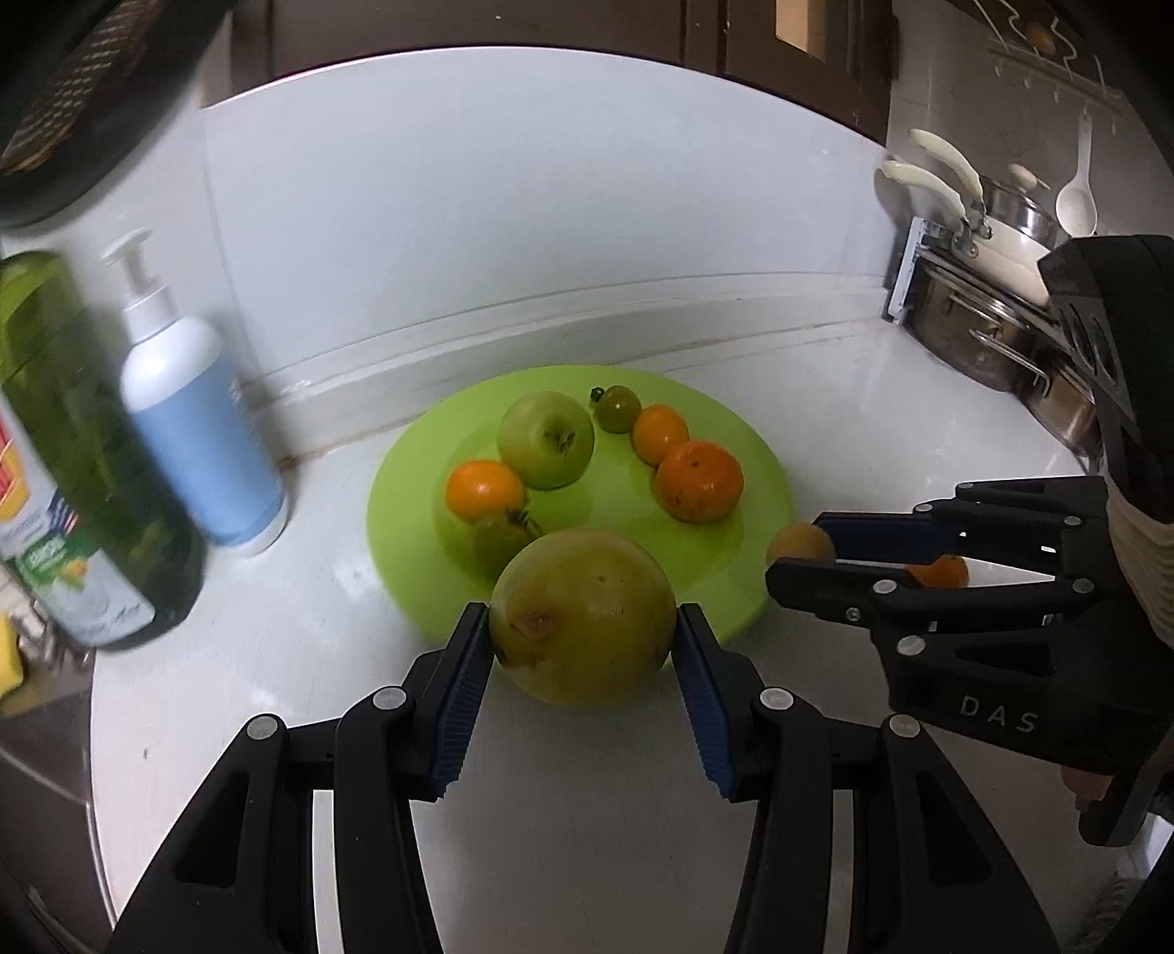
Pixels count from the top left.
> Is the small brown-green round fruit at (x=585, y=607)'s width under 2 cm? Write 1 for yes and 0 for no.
0
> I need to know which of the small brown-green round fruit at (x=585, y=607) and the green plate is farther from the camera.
The green plate.
